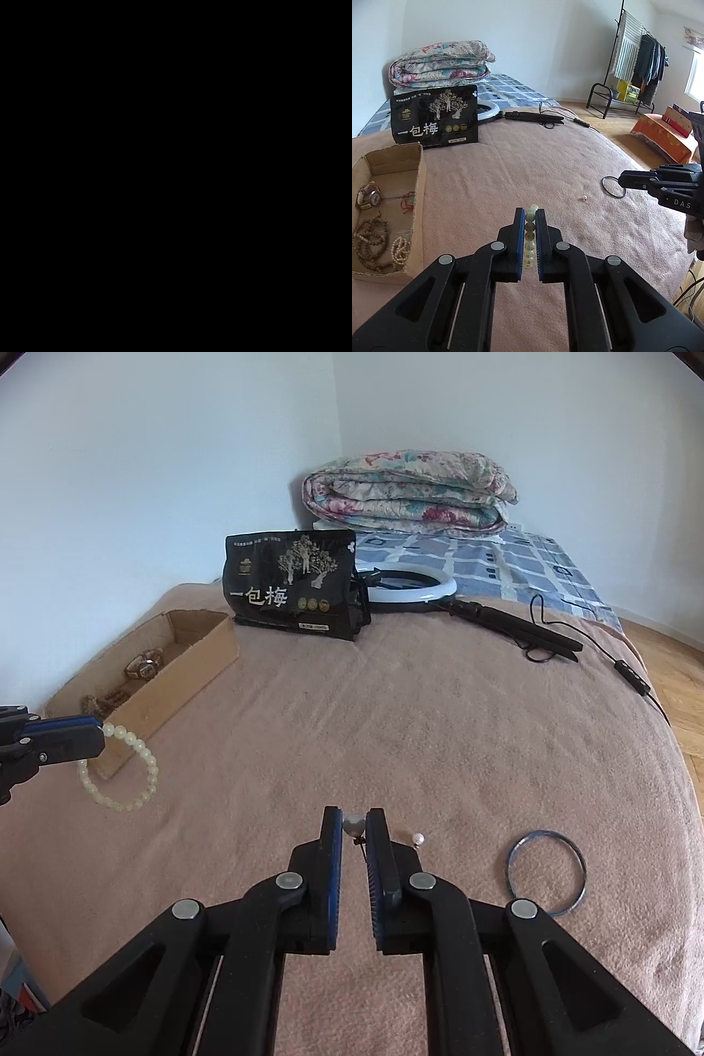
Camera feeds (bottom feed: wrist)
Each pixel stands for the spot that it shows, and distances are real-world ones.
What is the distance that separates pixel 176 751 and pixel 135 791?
0.206 ft

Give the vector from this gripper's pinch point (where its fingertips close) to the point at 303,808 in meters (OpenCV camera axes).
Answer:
(-0.038, 0.038, 0.129)

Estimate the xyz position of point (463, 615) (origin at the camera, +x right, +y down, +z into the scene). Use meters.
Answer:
(0.172, -0.139, 0.483)

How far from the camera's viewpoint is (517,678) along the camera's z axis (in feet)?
1.217

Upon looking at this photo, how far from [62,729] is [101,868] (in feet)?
0.563

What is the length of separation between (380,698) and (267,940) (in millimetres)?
307

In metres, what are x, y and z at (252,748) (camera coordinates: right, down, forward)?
(-0.097, 0.042, 0.310)

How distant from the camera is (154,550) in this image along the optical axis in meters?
0.621

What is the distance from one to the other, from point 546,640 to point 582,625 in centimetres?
15.3

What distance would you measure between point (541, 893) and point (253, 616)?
1.685 feet

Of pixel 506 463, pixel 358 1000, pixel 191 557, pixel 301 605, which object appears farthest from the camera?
pixel 506 463

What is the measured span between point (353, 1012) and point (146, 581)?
832mm

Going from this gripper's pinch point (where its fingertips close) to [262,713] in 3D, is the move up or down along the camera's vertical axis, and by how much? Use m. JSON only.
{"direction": "up", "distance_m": 0.036}

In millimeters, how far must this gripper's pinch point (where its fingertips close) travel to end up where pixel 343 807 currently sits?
133

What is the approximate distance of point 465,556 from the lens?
33.04 inches

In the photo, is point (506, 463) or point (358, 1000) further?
point (506, 463)

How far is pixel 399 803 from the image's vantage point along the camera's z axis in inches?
9.97

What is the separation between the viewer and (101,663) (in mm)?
386

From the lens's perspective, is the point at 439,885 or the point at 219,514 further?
the point at 219,514

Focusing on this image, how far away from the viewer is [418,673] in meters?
0.389

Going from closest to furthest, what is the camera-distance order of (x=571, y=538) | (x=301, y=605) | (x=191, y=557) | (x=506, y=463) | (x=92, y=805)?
(x=92, y=805) < (x=301, y=605) < (x=191, y=557) < (x=506, y=463) < (x=571, y=538)

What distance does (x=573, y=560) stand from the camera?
1.247 m

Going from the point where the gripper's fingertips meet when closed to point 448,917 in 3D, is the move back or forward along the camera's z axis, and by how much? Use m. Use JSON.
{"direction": "back", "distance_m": 0.064}

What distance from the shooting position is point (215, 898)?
0.647 feet

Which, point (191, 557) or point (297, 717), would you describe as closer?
point (297, 717)

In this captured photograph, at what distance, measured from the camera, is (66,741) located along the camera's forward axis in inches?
5.03

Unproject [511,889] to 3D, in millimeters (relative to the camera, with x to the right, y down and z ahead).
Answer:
(112, 127, 186)
